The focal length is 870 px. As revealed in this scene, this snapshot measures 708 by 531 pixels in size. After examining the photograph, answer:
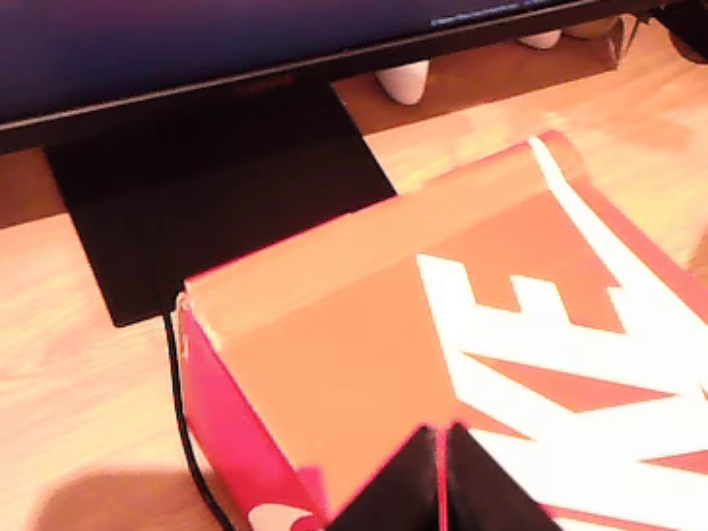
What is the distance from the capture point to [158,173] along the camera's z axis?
535 millimetres

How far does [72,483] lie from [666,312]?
0.939 feet

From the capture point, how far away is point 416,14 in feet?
1.452

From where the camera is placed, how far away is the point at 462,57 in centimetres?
64.4

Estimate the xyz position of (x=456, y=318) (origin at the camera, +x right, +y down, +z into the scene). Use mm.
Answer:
(44, 23, 370)

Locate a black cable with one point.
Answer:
(196, 473)

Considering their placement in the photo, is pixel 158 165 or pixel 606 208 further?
pixel 158 165

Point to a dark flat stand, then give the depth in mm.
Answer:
[204,181], 536 mm

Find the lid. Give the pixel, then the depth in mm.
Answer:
[633,365], 367 mm

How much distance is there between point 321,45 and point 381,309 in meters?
0.143

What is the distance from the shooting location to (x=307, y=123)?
0.575 meters

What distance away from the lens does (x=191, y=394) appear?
0.404 meters

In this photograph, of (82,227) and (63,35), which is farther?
(82,227)

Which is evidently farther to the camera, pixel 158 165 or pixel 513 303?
pixel 158 165

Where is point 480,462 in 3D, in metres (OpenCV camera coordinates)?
(0.017, 0.026, 0.116)

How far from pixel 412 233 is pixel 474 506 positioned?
0.294 meters

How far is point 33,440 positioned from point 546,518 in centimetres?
38.3

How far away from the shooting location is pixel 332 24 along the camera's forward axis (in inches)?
16.63

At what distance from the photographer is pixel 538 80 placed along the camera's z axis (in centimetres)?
63.9

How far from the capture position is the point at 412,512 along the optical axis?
101 millimetres

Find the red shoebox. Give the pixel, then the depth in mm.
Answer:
(590, 423), 347 mm
